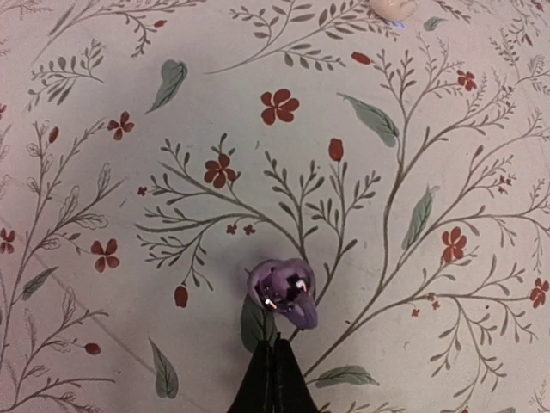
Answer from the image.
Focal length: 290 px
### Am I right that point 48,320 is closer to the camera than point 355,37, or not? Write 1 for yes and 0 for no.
1

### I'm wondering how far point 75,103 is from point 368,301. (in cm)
15.7 centimetres.

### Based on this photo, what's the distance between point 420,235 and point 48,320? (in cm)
16.7 centimetres.

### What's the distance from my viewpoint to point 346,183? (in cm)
11.2 centimetres.

